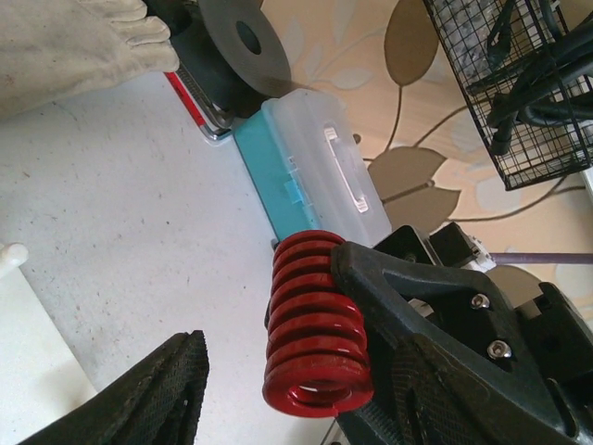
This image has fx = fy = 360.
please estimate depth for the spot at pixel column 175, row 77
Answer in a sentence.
From where the picture was taken, the spot at pixel column 175, row 77 is about 47.1 cm away.

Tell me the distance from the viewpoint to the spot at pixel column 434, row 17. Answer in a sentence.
From the look of it, the spot at pixel column 434, row 17 is 40.2 cm from the camera.

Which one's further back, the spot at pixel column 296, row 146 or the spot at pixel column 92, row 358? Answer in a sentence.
In this photo, of the spot at pixel column 296, row 146 and the spot at pixel column 92, row 358, the more distant one is the spot at pixel column 296, row 146.

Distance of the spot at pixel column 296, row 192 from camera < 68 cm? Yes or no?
yes

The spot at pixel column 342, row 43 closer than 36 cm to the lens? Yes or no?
no

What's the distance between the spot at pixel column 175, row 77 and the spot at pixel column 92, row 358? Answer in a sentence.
The vector from the spot at pixel column 175, row 77 to the spot at pixel column 92, row 358 has a length of 35.2 cm.

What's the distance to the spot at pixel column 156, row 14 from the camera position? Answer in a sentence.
Seen from the camera, the spot at pixel column 156, row 14 lies at a depth of 45.5 cm.

